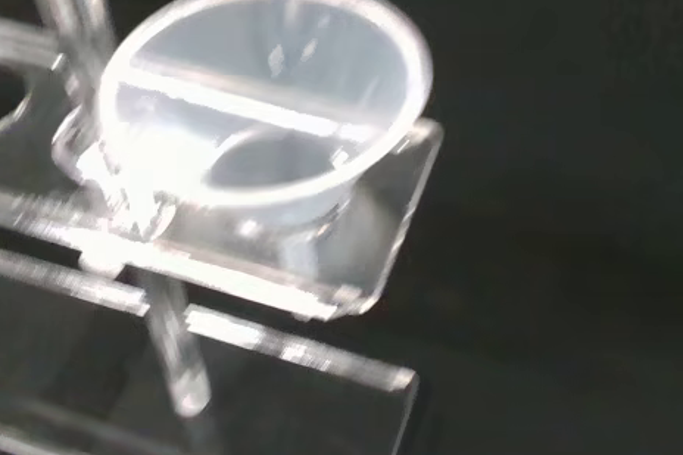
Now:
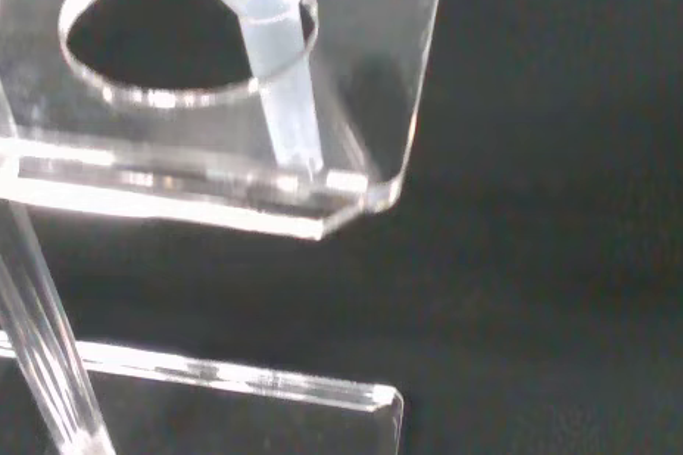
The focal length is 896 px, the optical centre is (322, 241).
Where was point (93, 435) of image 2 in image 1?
[193, 379]
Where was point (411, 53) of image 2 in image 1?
[399, 208]
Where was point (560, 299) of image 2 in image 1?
[554, 324]
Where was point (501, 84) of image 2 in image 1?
[549, 134]
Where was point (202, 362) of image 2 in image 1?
[273, 338]
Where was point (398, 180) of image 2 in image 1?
[374, 296]
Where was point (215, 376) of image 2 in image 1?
[282, 350]
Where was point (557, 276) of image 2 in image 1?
[556, 304]
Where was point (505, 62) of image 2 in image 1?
[557, 114]
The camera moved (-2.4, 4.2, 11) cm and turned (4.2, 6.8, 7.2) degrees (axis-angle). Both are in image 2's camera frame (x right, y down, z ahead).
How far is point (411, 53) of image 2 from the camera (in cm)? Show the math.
Same point in image 1: (399, 208)
Lens distortion: small
With the camera's turn undone = (399, 208) rotated by (-4.2, -6.8, -7.2) degrees = (292, 271)
Shift in y = 271 − 53 = 218 px
Pixels from centre = 271 − 241 = 30 px
Depth = (focal length × move down − pixels from centre × move ahead) / shift = (896 × 4.2 − 30 × 11) / 218 = (3763.2 − 330) / 218 = 3433.2 / 218 = 15.7 cm
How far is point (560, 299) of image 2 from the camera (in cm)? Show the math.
Same point in image 1: (554, 324)
Lens distortion: small
With the camera's turn undone = (554, 324) rotated by (-4.2, -6.8, -7.2) degrees = (458, 365)
Shift in x = 458 − 560 = -102 px
Pixels from centre = 458 − 322 = 136 px
Depth = (focal length × move right − pixels from centre × move ahead) / shift = (896 × (-2.4) − 136 × 11) / (-102) = (-2150.4 − 1496) / (-102) = -3646.4 / (-102) = 35.7 cm
